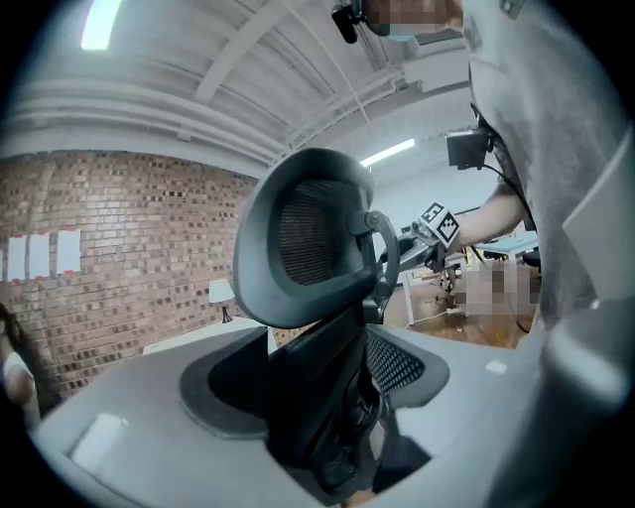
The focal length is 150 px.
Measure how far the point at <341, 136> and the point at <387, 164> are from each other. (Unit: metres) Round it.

Roughly 1.66 metres

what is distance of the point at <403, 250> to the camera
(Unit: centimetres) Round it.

Roughly 37 centimetres

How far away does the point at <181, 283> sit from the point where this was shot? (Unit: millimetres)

Roughly 962 millimetres

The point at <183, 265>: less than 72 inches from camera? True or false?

True

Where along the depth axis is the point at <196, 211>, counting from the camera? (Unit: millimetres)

Roughly 1177 millimetres

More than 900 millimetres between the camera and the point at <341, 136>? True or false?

True

